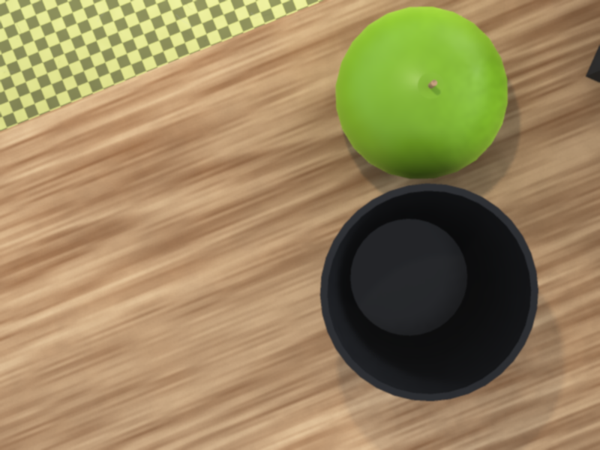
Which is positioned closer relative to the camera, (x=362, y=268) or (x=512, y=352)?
(x=512, y=352)

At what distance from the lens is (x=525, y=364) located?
0.501m

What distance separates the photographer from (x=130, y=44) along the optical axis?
1.160 metres

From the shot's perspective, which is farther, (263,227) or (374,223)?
(263,227)

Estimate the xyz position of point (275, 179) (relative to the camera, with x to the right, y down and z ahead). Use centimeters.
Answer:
(-1.2, -2.2, 49.8)

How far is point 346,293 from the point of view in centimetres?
47.5

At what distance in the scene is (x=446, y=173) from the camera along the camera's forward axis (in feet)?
1.495

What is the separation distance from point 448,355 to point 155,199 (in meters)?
0.159

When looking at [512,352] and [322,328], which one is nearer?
[512,352]

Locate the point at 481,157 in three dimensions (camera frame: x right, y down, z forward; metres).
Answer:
(0.089, -0.033, 0.498)

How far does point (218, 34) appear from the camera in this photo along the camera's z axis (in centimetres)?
116.0

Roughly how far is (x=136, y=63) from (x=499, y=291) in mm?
789

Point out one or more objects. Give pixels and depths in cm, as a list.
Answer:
- cup (429, 292): 49.6 cm

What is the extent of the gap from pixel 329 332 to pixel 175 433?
0.125m

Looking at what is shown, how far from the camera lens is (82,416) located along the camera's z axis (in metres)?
0.502

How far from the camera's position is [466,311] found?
485 millimetres

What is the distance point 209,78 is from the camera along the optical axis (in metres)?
0.497

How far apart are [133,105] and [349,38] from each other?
11.0cm
